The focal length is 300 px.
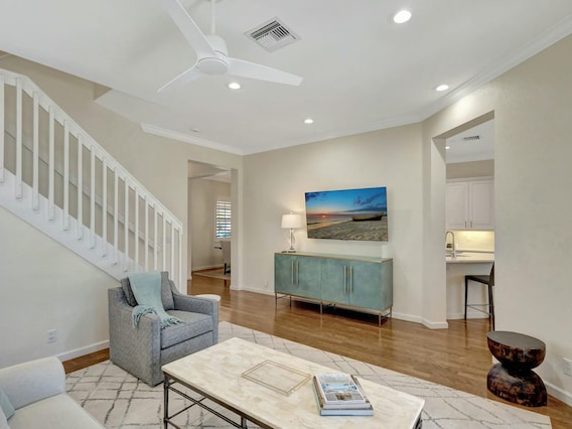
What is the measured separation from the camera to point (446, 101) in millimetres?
3583

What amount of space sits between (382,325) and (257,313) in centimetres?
182

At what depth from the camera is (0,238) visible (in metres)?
2.56

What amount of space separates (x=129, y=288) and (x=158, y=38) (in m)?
2.26

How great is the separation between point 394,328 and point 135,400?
3082 mm

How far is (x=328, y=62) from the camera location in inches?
108

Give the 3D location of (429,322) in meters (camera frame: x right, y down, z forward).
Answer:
(1.90, 1.44, 3.96)

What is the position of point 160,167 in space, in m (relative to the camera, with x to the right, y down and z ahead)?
(-2.03, -0.76, 4.79)

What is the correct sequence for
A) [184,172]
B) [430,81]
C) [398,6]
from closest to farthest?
[398,6] → [430,81] → [184,172]

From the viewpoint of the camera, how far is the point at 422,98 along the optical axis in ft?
11.8

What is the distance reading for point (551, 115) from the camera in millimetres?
2431

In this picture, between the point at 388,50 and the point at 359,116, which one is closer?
the point at 388,50

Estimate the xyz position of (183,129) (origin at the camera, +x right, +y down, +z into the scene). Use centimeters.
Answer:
(-167, -139, 482)

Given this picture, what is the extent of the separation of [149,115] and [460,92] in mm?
4007

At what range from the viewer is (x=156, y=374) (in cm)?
246

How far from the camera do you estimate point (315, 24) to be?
2206mm

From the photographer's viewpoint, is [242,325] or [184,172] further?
[184,172]

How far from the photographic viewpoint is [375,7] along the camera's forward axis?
2.03 metres

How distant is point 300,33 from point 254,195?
393 cm

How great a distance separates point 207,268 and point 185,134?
4.76 metres

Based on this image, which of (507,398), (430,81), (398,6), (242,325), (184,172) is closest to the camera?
(398,6)

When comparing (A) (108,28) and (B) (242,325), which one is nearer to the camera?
(A) (108,28)

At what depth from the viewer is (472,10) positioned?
209 cm
